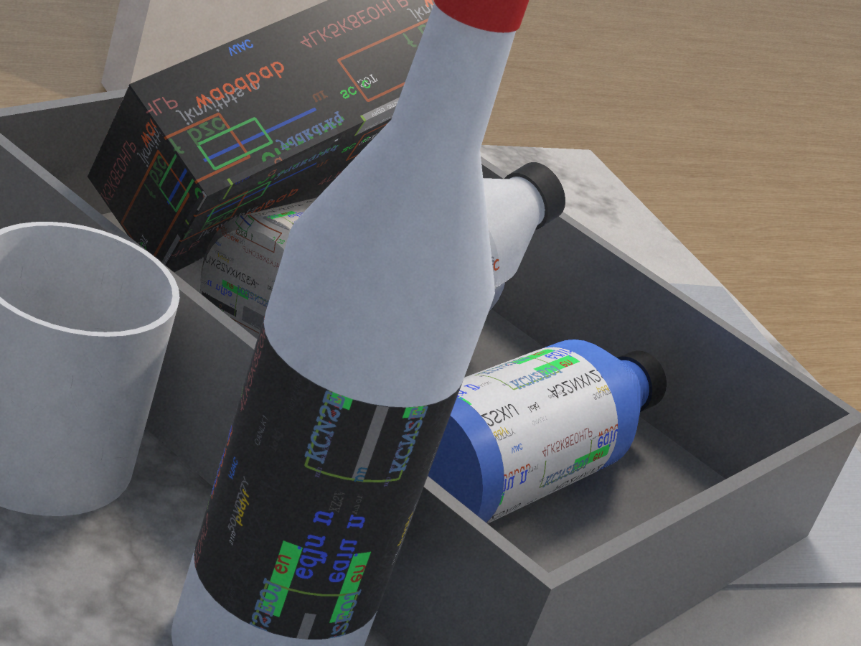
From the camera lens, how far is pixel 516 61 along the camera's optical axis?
135.73 inches

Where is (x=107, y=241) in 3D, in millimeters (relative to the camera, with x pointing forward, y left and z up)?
(794, 139, 35)

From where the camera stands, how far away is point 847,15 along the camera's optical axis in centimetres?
432.1

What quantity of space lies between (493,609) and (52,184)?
294 millimetres

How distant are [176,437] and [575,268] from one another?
0.26 metres

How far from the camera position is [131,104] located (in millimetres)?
835

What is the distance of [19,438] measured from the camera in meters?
0.75

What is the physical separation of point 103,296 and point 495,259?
176 mm

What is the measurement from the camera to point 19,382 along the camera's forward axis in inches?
28.97

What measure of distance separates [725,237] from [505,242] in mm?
2270

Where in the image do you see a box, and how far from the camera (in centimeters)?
[254, 122], 84.7 centimeters

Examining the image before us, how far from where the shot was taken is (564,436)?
0.83 meters

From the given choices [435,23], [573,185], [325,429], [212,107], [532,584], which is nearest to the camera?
[435,23]

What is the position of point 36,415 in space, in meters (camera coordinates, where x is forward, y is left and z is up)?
(0.742, 0.159, -0.038)

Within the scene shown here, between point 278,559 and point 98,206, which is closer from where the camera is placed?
point 278,559

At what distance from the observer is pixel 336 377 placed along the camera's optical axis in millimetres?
633

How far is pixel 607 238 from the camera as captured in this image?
115.5 centimetres

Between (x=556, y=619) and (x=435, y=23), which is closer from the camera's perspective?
(x=435, y=23)
